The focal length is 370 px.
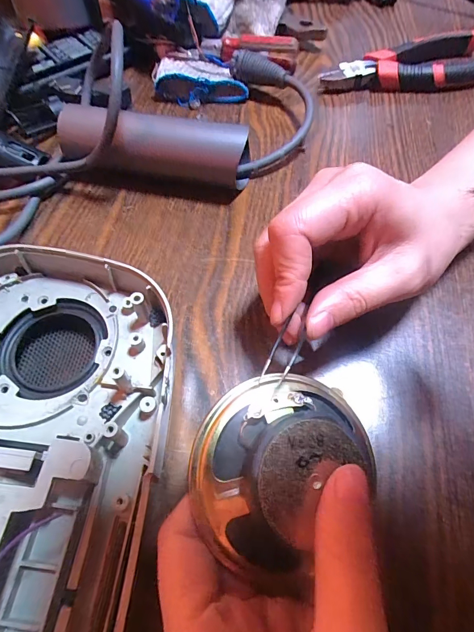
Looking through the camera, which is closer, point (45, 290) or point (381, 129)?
point (45, 290)

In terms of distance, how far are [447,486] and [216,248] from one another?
0.571ft

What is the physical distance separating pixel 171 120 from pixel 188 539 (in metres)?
0.233

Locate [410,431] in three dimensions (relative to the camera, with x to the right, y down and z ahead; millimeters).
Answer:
(83, 55, 175)

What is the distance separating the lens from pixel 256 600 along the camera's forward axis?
0.401 ft

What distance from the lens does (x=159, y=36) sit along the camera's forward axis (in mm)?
315

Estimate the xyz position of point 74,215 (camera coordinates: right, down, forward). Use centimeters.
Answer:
(-10.9, -6.7, 24.6)

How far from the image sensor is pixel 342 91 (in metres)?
0.315

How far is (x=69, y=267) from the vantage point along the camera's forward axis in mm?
185

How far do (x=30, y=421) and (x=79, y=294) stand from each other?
0.065 meters

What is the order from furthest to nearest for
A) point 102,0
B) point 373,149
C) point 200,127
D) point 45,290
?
point 102,0
point 373,149
point 200,127
point 45,290

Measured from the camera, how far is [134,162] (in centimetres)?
24.5

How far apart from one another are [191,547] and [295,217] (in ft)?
0.399

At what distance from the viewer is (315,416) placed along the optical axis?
0.127 m

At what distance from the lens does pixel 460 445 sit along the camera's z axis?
171mm

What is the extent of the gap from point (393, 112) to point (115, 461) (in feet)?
1.077

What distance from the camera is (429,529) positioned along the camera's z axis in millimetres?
153

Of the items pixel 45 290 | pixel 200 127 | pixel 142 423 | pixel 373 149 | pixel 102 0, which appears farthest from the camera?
pixel 102 0

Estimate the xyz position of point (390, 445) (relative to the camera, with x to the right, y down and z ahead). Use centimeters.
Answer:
(7.2, 6.1, 17.2)

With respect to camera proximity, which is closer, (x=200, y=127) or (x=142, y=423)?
(x=142, y=423)

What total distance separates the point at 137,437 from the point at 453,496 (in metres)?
0.141

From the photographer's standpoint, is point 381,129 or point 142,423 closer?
point 142,423

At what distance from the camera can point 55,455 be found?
140 mm
